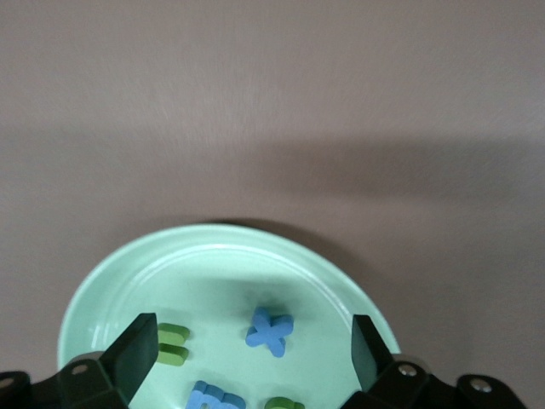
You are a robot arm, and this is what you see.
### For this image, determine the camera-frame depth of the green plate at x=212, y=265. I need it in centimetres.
19.2 centimetres.

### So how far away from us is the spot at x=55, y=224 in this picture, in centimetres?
20.5 centimetres.

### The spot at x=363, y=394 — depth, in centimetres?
8.6 centimetres.

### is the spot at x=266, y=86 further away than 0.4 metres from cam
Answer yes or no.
No.

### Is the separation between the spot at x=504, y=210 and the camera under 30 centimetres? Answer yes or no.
Yes.

